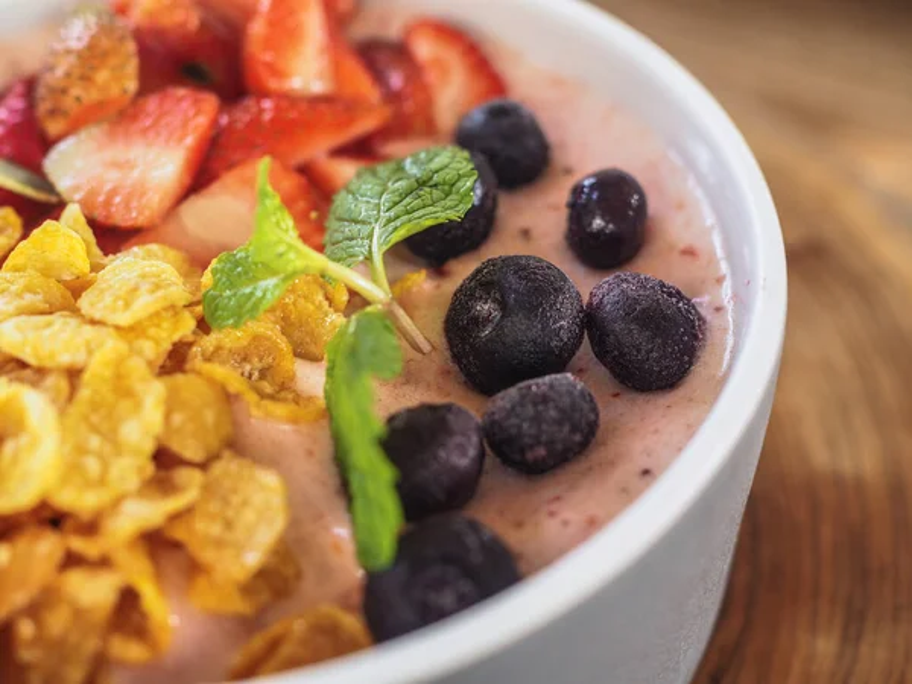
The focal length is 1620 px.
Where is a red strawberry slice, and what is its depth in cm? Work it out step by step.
Position in the image: (236, 213)
Opposite edges: (126, 245), (319, 193)
Apparent span = √((319 - 126)² + (245 - 193)²) = 200 px
Actual span ≈ 2.5 cm
Distance = focal length · actual span / apparent span = 1620 · 2.5 / 200 = 20.2 cm
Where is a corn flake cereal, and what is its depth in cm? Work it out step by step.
Position in the image: (110, 432)
Opposite edges: (84, 516), (133, 354)
Apparent span = √((133 - 84)² + (516 - 354)²) = 169 px
Actual span ≈ 1.6 cm
Distance = focal length · actual span / apparent span = 1620 · 1.6 / 169 = 15.3 cm
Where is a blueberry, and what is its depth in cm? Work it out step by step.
Position in the image: (437, 575)
Opposite edges: (365, 616), (499, 540)
Apparent span = √((499 - 365)² + (616 - 540)²) = 154 px
Actual span ≈ 1.4 cm
Distance = focal length · actual span / apparent span = 1620 · 1.4 / 154 = 14.7 cm
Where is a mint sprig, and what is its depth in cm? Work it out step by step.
Position in the image: (365, 430)
Opposite edges: (359, 312), (374, 570)
Apparent span = √((374 - 359)² + (570 - 312)²) = 258 px
Actual span ≈ 2.4 cm
Distance = focal length · actual span / apparent span = 1620 · 2.4 / 258 = 15.1 cm
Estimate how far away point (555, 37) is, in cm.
22.0
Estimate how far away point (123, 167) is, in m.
0.20
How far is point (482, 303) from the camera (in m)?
0.18
